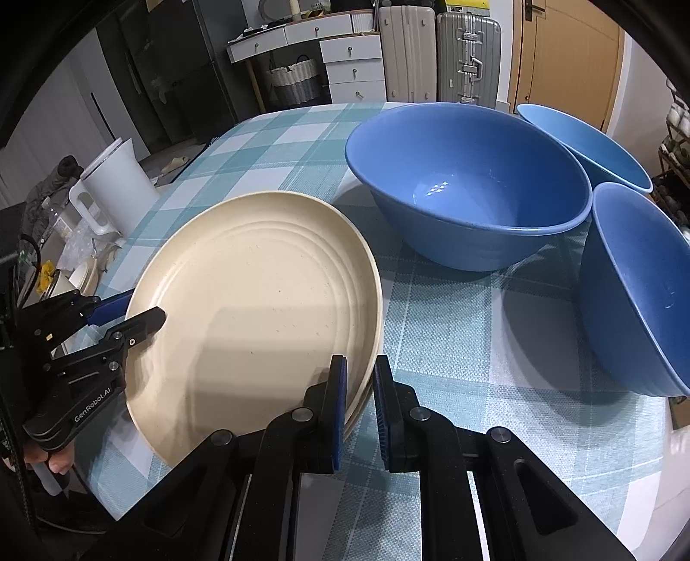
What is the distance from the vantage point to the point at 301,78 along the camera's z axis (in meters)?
1.35

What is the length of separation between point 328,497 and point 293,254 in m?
0.16

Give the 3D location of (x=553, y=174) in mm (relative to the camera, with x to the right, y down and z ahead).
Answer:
(160, -99, 154)

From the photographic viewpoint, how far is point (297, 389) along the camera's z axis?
5.39 inches

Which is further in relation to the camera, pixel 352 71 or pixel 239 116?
pixel 239 116

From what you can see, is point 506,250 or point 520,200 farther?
point 520,200

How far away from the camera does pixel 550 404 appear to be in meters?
0.14

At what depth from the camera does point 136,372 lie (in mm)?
131

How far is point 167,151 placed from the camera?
78.17 inches

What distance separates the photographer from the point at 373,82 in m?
1.30

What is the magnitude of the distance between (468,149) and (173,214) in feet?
1.26

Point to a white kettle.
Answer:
(117,185)

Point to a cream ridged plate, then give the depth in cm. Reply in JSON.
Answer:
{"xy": [258, 301], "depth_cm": 16.8}

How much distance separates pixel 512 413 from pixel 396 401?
112 mm

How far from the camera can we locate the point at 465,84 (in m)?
1.12

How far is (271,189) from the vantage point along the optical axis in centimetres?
29.0

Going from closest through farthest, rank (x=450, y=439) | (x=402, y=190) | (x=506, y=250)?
(x=450, y=439), (x=506, y=250), (x=402, y=190)

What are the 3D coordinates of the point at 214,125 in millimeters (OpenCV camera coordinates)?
(-1233, -1474, 1683)

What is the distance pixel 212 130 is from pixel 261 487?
8.498 feet
